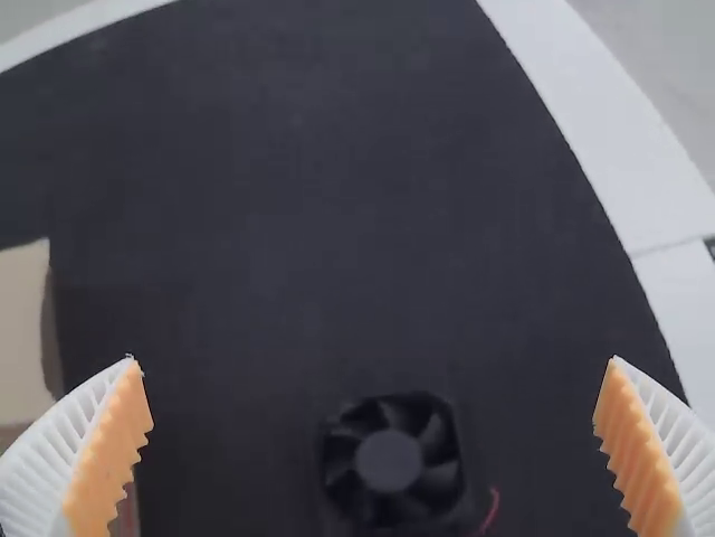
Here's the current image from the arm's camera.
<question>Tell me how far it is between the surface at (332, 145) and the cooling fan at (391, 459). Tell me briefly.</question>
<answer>It's about 31.9 centimeters.</answer>
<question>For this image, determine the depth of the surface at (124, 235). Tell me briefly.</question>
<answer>I'd say 55.2 centimeters.</answer>
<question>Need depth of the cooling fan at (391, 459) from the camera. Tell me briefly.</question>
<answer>37.3 centimeters, roughly.</answer>
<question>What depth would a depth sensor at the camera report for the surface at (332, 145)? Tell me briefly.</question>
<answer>Estimated at 57.7 centimeters.</answer>
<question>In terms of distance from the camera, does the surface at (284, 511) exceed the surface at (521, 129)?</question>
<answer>no</answer>
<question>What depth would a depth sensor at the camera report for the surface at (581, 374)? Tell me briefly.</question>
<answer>Somewhere near 41.5 centimeters.</answer>
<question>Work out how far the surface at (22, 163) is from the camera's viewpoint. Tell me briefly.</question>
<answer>Roughly 65.7 centimeters.</answer>
